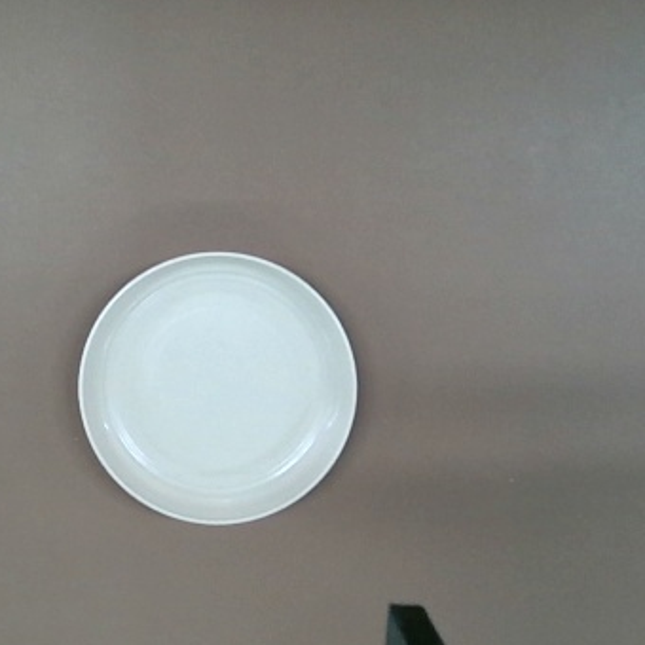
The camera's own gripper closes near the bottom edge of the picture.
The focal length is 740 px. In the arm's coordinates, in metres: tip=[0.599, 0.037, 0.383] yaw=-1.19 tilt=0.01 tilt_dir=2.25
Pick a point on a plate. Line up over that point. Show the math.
Plate: at (217, 365)
Going straight down, the gripper lands at: (211, 373)
Gap right in the picture ≈ 0.005 m
Gap up in the picture ≈ 0.007 m
Picture right, in the arm's axes = (cos(yaw), sin(yaw)) = (cos(-1.19), sin(-1.19)) = (0.372, -0.928)
Picture up, in the arm's axes = (-sin(yaw), cos(yaw)) = (0.928, 0.372)
Move = gap right × picture right + gap up × picture up = 0.005 × (0.372, -0.928) + 0.007 × (0.928, 0.372) = (0.008, -0.002) m
Target = tip + move = (0.599, 0.037) + (0.008, -0.002) = (0.607, 0.035) m
Distance to move = √(0.008² + (-0.002)²) = 0.008 m
Lined up already (within 0.02 m)? 0.008 < 0.02, so yes
